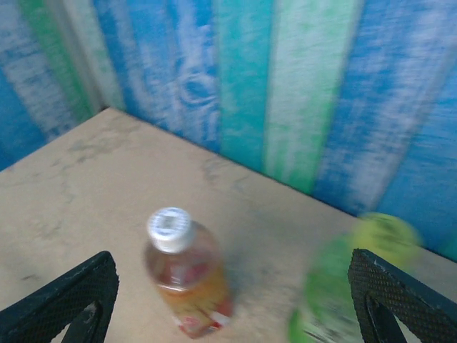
[request] Knock the green bottle at [343, 285] into the amber bottle at [187, 279]: which way does the amber bottle at [187, 279] go on camera, left or right?
[reply] Left
[request] Swinging the camera left or right: which one points it more away from the green bottle at [343, 285]?
[reply] Left
